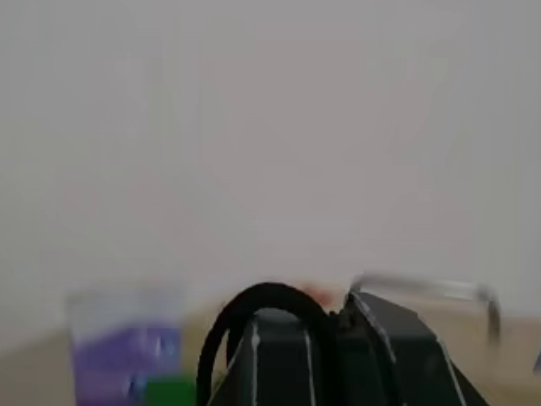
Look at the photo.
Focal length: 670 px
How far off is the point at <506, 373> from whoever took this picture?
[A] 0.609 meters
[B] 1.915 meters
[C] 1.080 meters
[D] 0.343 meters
[D]
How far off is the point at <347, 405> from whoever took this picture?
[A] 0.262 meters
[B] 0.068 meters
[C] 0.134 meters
[B]
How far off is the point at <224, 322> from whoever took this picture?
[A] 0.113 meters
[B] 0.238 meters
[A]
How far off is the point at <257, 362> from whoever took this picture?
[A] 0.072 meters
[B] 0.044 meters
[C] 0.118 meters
[A]
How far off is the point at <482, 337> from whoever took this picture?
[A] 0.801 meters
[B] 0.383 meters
[B]
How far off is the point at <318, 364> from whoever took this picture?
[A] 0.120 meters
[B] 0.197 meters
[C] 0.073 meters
[C]
